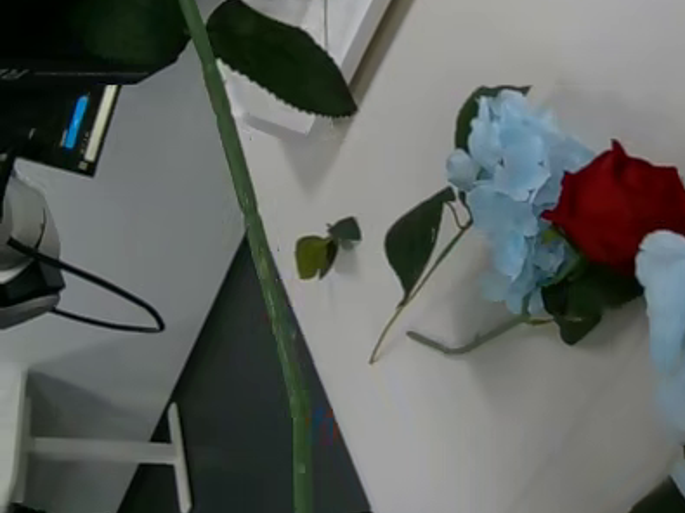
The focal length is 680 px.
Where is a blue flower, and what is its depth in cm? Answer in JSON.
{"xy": [512, 163], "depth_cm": 46.4}
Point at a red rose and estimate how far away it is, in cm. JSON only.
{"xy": [607, 208], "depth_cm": 38.9}
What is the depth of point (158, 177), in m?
2.74
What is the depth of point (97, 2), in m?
0.20
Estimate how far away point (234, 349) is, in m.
2.91
